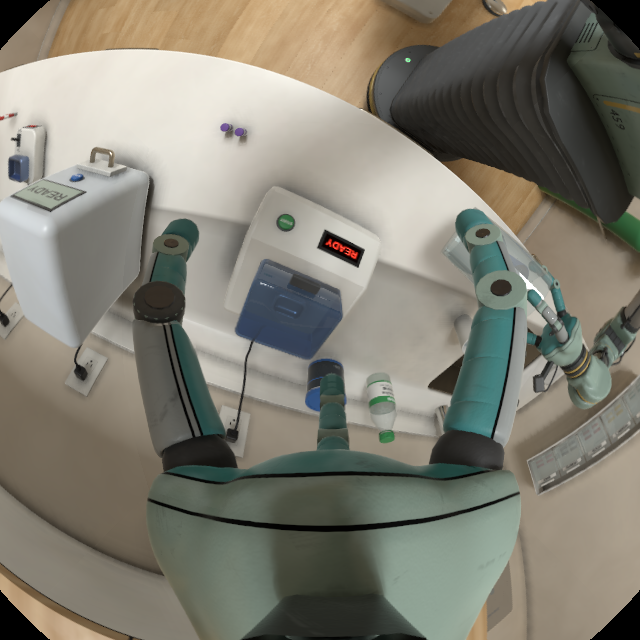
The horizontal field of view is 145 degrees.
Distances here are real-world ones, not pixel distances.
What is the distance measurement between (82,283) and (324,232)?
37.3 centimetres

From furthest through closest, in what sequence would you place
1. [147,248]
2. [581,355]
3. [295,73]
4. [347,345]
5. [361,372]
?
[295,73]
[361,372]
[347,345]
[147,248]
[581,355]

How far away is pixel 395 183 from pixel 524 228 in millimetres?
1526

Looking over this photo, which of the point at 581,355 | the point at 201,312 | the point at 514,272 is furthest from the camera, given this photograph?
the point at 201,312

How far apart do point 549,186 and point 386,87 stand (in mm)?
747

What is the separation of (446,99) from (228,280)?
62.0cm

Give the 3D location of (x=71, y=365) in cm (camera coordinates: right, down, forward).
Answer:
(-61.1, 11.2, 39.8)

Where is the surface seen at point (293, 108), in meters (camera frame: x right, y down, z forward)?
(-0.039, -0.313, 0.280)

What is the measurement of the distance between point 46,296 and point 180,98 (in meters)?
0.360

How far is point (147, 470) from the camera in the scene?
1.215 ft

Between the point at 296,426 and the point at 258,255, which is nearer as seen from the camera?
the point at 258,255

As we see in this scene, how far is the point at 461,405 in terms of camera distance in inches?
2.00

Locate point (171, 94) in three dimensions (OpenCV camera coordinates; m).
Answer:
(-0.240, -0.364, 0.239)

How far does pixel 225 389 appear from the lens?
1.969ft

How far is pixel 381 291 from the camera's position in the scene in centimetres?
50.1

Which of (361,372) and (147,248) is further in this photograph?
(361,372)

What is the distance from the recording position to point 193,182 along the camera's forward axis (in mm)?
350

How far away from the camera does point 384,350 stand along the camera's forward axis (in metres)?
0.618

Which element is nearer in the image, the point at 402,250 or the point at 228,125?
the point at 228,125

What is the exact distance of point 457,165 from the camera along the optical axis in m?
1.034

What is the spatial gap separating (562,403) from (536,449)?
0.247m

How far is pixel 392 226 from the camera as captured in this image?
409 mm

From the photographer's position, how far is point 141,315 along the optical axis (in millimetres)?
61
